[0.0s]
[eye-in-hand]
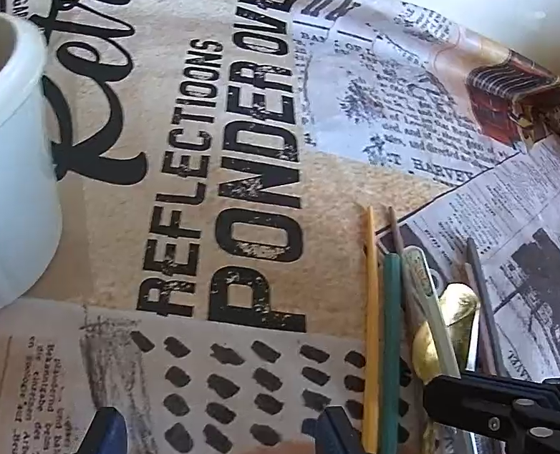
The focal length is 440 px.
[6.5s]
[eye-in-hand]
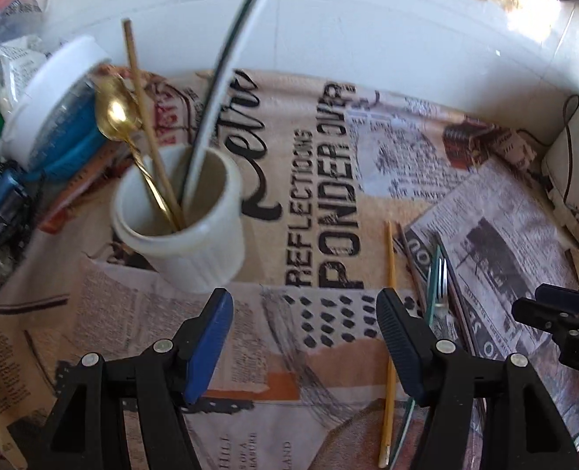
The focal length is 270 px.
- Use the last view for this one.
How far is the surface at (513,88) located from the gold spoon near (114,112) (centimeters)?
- I'd say 52.3cm.
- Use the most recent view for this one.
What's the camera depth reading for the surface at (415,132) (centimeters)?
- About 35.5cm from the camera.
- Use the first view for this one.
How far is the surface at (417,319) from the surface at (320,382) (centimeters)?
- ~5.7cm
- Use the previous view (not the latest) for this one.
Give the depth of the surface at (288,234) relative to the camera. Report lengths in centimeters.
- I'd say 20.4cm.
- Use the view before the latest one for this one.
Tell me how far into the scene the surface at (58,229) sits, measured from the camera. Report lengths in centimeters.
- It's roughly 16.8cm from the lens.
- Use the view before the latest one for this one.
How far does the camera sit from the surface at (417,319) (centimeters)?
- About 19.0cm.
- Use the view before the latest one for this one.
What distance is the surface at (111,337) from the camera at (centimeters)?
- It's roughly 15.4cm from the lens.
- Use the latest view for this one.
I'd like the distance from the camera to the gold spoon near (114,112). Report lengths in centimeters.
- Looks like 13.9cm.
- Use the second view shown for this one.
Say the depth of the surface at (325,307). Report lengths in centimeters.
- Close to 21.9cm.
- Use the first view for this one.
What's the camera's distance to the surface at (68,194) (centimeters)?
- About 18.7cm.
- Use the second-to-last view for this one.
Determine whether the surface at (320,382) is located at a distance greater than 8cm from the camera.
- Yes.
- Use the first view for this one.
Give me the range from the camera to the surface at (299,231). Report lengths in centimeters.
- Approximately 20.7cm.
